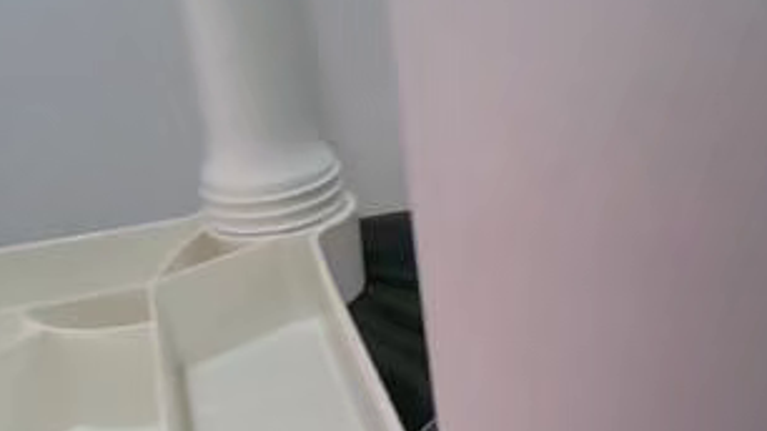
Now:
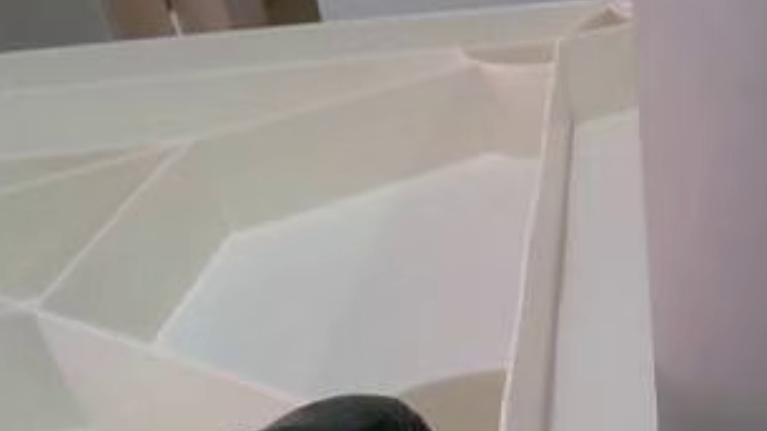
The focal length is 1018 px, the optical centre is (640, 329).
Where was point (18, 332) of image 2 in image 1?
out of view
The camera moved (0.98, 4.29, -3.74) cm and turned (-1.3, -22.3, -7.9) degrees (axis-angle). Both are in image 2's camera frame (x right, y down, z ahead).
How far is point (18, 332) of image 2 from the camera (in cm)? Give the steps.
Match in image 1: out of view, so can't triangulate
Depth: about 18.5 cm
